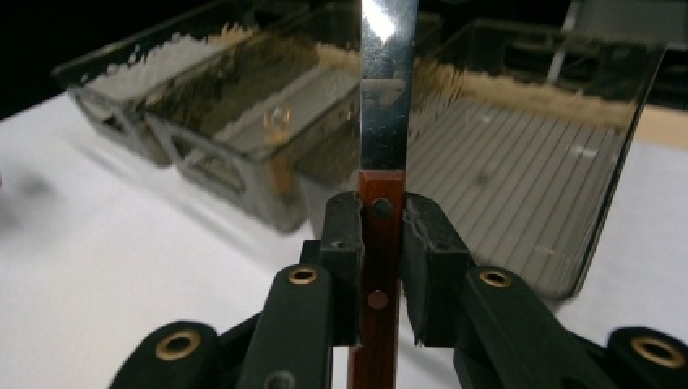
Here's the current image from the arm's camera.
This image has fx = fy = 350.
> Which lies at a shorter distance from the camera: the spot at column 401, row 123 or the spot at column 255, row 62?
spot at column 401, row 123
> Which lies at a shorter distance from the camera: the spot at column 495, row 38 or the shiny steel knife blade at column 388, row 80?
shiny steel knife blade at column 388, row 80
> Which lies at a shorter distance from the camera: the spot at column 206, row 218 or the spot at column 404, row 86?
spot at column 404, row 86
> Which lies at a shorter distance from the camera: the spot at column 588, row 282 or the spot at column 576, row 200?
spot at column 588, row 282
> Say how far the shiny steel knife blade at column 388, row 80 is from the spot at column 255, row 62. Give it in centimeters. Just the number.
33.8
> Give me the direct distance from the spot at column 576, row 200 to the spot at column 588, row 282. Give it in centimeters. Just the number.
7.3
